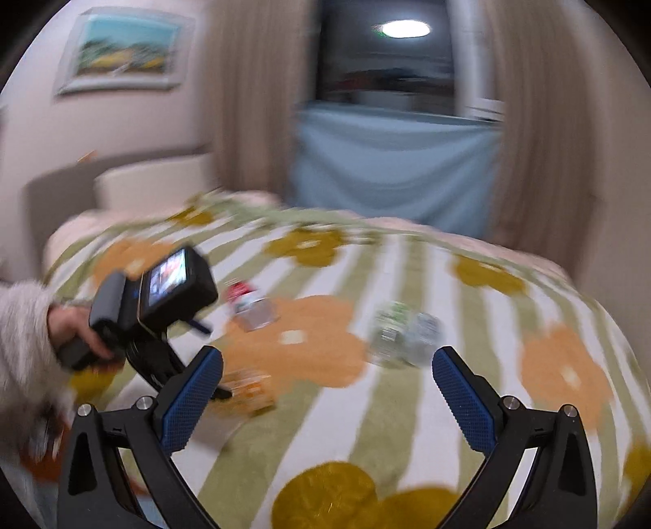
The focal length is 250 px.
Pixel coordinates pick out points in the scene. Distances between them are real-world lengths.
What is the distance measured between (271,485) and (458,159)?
1.334 meters

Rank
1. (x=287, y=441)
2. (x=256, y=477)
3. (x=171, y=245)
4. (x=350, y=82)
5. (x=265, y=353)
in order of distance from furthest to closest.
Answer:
(x=350, y=82) → (x=171, y=245) → (x=265, y=353) → (x=287, y=441) → (x=256, y=477)

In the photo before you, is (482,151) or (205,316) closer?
(205,316)

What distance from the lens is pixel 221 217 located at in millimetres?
923

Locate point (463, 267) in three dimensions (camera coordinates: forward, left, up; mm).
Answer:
(594, -364, 27)

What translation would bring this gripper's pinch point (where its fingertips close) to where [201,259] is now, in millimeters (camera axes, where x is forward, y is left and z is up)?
(70, 109, 52)

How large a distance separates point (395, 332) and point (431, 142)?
1.057 meters

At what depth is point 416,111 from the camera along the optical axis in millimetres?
1019

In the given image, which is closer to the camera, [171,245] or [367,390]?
[367,390]

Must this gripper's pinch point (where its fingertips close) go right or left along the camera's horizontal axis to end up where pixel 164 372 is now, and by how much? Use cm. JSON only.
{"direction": "left", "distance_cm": 15.1}

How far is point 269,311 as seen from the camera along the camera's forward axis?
0.460 m

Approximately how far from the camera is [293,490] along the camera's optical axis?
0.612 feet

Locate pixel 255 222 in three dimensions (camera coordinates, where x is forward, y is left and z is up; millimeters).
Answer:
(912, 265, 207)

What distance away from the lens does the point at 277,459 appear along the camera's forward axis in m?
0.218

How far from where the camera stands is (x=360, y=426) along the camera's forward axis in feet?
0.857

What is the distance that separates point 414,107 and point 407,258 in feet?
3.017

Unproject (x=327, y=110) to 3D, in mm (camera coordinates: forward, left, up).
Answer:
(1087, -8, 855)

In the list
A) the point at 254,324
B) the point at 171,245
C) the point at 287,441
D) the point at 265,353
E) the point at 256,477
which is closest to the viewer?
the point at 256,477

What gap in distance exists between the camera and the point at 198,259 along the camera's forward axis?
0.196 metres

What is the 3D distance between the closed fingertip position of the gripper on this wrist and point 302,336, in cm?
29.4

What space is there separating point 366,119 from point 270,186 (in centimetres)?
59.5

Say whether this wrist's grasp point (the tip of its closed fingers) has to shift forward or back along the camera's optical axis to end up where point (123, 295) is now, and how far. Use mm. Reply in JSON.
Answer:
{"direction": "forward", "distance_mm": 37}

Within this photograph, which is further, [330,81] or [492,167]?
[330,81]

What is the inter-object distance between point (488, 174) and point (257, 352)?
4.114 ft

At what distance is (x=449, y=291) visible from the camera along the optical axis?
52.4cm

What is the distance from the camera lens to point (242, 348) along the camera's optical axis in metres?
0.377

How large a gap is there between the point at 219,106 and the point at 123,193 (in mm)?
699
